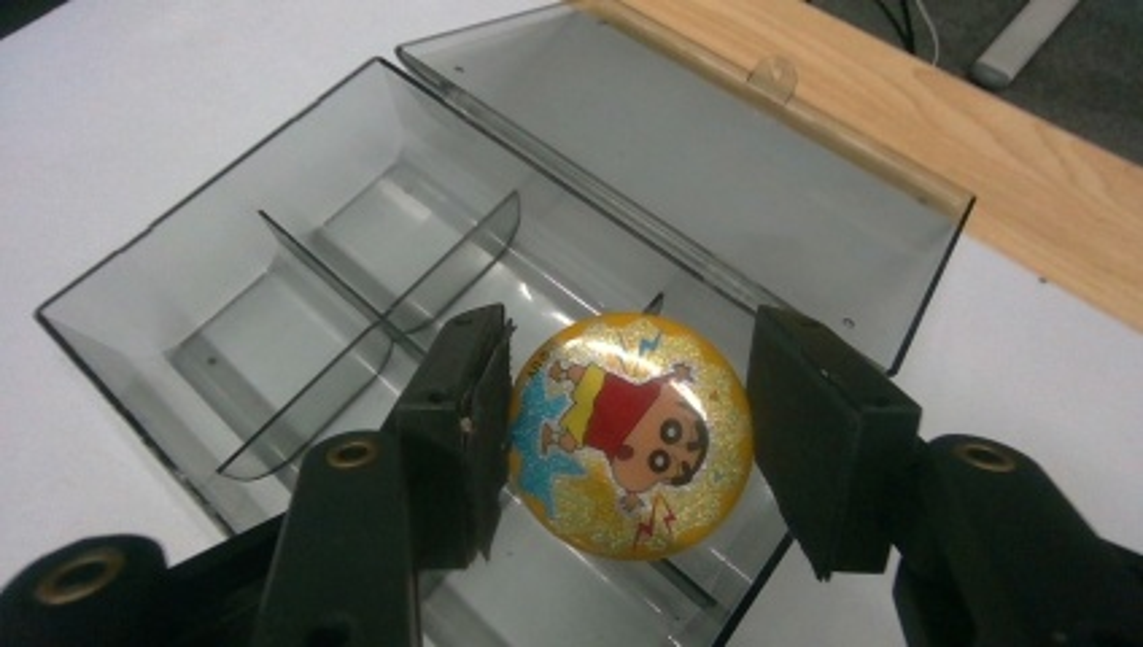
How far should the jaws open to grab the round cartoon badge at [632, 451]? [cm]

Approximately 3.5 centimeters.

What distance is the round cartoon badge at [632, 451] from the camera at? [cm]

Approximately 8.2 centimeters.

